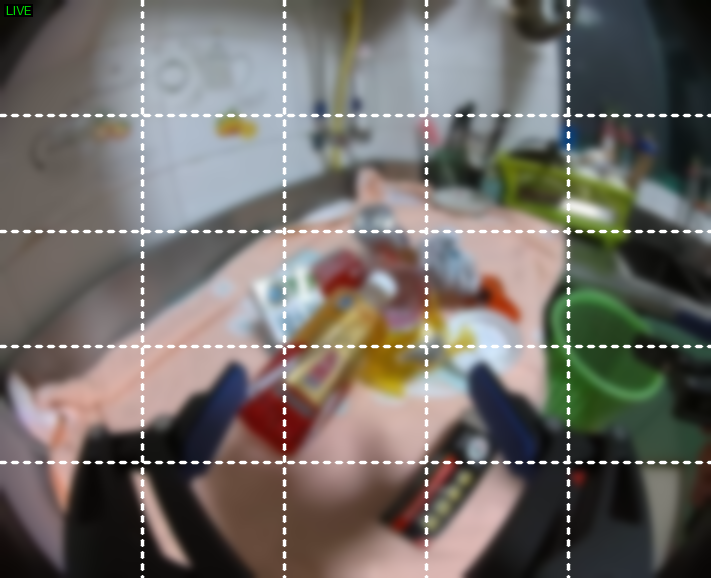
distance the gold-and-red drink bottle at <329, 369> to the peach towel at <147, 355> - 27.9 cm
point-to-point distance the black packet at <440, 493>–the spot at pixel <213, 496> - 18.6 cm
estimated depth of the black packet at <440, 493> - 15.2 cm
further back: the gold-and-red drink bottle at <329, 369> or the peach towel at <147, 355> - The peach towel
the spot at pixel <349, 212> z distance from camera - 65.8 cm
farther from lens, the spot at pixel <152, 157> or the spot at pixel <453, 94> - The spot at pixel <453, 94>
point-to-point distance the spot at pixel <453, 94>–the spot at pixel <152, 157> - 95.2 cm
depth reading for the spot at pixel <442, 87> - 77.1 cm
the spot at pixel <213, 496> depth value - 15.9 cm
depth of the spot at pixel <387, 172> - 83.5 cm
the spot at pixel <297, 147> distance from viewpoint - 56.9 cm
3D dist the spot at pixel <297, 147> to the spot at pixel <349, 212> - 20.4 cm
